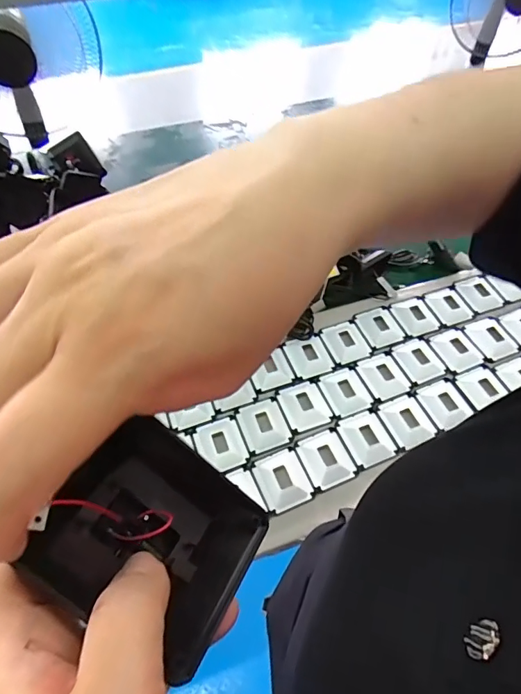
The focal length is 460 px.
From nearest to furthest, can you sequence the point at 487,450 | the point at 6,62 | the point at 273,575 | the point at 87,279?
the point at 87,279
the point at 487,450
the point at 273,575
the point at 6,62

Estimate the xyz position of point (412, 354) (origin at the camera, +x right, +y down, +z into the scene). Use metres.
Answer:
(0.248, 0.013, 0.741)

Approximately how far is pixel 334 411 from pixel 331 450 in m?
0.060

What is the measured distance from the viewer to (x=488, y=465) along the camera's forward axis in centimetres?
21.2

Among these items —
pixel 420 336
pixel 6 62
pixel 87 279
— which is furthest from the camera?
pixel 6 62

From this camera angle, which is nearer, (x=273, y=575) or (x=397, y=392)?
(x=273, y=575)

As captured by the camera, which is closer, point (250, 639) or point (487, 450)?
point (487, 450)

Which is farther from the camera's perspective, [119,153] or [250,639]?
[119,153]

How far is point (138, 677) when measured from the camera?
0.115 meters

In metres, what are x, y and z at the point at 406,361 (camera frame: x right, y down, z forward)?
(0.238, 0.024, 0.746)

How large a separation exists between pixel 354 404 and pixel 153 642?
592 millimetres

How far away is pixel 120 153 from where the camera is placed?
45.55 inches

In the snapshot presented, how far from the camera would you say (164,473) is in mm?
189

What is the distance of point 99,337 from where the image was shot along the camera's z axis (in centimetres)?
10.6

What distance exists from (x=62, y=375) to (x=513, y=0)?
7.796ft

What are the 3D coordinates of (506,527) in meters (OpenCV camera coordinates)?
(0.100, 0.073, 0.186)

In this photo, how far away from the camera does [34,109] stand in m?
1.228

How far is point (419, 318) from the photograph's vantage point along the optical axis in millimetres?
801

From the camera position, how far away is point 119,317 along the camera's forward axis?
107mm

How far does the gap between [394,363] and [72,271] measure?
2.254 ft

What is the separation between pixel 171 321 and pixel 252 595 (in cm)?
52.9

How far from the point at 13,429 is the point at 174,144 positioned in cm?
126.0

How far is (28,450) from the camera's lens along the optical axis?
97 mm
